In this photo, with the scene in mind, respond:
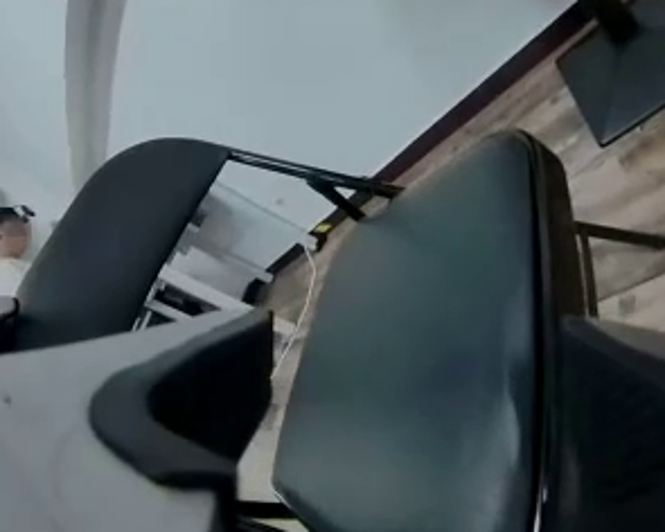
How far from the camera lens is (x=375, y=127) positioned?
124.4cm

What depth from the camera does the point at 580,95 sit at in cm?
61.9

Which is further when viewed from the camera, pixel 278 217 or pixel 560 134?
pixel 278 217

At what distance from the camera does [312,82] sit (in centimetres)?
113.6

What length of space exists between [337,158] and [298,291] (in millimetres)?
864

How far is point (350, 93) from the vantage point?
113.4cm

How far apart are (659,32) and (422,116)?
83.6 cm

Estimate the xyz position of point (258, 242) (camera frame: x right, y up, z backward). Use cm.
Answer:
(-48.3, 14.2, -228.6)

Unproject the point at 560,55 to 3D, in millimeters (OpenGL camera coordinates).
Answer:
(674, 598, -728)

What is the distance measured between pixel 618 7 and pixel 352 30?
0.788 metres

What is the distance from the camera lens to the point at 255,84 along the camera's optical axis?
3.978ft

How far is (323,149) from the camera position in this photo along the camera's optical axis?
4.688 ft

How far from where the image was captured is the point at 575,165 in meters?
0.617

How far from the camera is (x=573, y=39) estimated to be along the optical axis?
69.4 centimetres

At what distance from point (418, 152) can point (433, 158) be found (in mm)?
96

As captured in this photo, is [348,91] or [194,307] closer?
[348,91]

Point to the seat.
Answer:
(445,361)

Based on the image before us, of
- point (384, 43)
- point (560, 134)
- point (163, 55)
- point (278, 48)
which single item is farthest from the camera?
point (163, 55)
